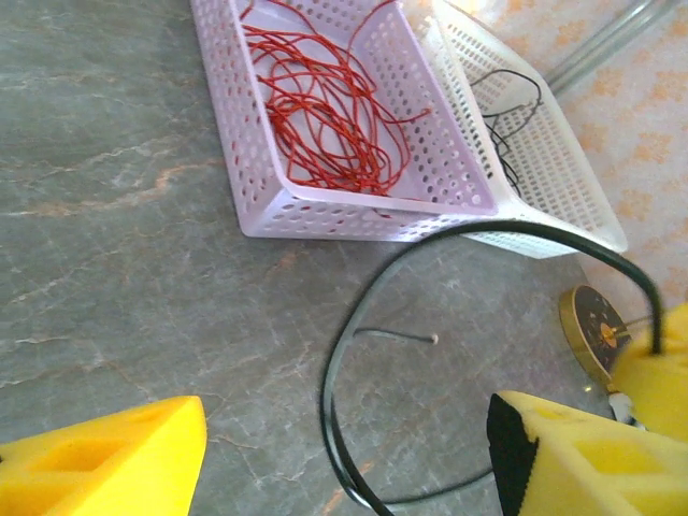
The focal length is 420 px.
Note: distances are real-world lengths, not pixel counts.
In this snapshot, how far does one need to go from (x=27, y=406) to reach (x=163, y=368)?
2.70 inches

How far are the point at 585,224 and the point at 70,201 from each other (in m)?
0.59

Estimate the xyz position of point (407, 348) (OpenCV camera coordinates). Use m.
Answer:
(0.062, 0.081, 0.381)

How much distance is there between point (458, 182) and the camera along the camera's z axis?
1.480 feet

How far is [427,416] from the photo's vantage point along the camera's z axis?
358 millimetres

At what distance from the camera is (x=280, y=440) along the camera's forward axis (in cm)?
27.8

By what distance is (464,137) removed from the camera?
456mm

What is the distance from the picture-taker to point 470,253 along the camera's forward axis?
1.683ft

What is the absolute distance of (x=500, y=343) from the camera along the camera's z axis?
18.25 inches

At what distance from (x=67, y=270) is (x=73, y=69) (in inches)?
6.65

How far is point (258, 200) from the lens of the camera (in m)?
0.30

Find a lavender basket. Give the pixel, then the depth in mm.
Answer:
(247, 151), 315 mm

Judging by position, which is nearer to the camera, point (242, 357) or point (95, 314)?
point (95, 314)

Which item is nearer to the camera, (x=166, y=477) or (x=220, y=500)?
(x=166, y=477)

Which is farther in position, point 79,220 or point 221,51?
point 221,51

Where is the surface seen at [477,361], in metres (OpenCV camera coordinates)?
(0.141, 0.104, 0.428)

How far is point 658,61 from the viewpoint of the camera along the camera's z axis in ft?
2.17

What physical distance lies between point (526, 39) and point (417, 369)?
601 mm
